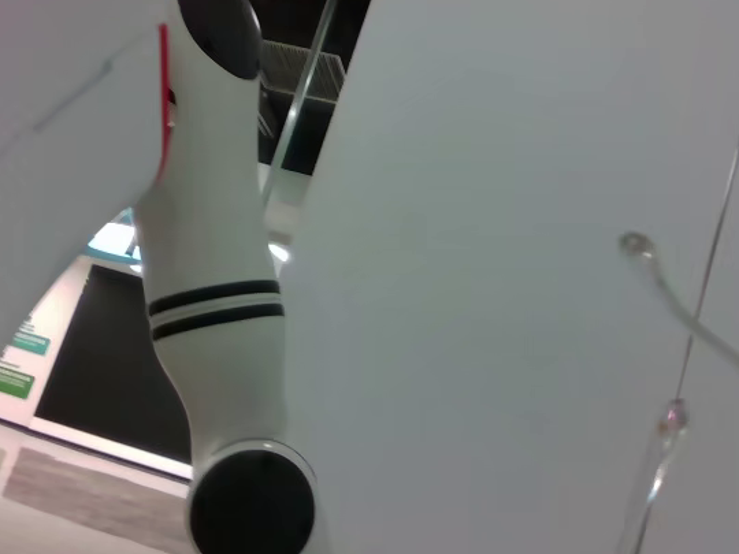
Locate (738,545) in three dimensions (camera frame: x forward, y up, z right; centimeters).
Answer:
(68.7, -22.4, 30.8)

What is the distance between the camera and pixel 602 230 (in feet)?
2.530

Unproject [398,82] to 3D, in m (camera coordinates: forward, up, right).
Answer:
(0.842, 0.197, 0.030)

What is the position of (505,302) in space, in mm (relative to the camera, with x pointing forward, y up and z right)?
(767, -24, 127)

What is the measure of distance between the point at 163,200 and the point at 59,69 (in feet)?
0.385

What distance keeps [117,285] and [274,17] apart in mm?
2640

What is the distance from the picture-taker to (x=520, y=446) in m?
0.734

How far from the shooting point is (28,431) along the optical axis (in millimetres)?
5819

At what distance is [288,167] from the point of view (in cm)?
467.8

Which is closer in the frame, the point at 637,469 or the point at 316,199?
the point at 637,469

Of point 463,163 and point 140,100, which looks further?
point 463,163

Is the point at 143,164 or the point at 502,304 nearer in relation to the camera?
the point at 143,164

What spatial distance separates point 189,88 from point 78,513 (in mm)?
5221

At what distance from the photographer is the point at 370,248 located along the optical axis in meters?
0.801

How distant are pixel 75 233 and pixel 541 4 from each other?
0.644 meters

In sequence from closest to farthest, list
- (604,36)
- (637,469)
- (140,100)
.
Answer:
(140,100) → (637,469) → (604,36)

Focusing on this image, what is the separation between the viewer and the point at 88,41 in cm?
28.9

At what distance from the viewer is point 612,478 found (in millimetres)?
716

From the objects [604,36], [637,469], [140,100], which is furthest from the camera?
[604,36]

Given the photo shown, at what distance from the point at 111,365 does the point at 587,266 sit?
5427 millimetres

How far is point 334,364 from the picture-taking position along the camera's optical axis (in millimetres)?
778

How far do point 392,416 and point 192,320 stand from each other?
0.397 metres

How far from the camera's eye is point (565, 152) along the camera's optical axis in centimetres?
79.6
